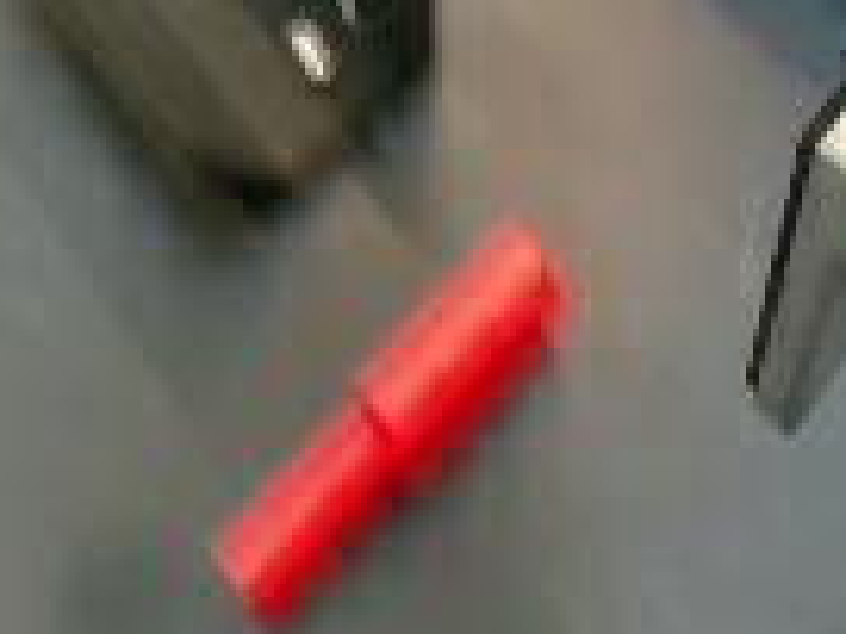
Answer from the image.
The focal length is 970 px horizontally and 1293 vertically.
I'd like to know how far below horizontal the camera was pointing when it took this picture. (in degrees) 56 deg.
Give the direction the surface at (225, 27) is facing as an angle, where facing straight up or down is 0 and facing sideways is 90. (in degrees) 1 deg.
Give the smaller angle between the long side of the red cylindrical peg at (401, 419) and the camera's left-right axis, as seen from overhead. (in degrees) 41 deg.
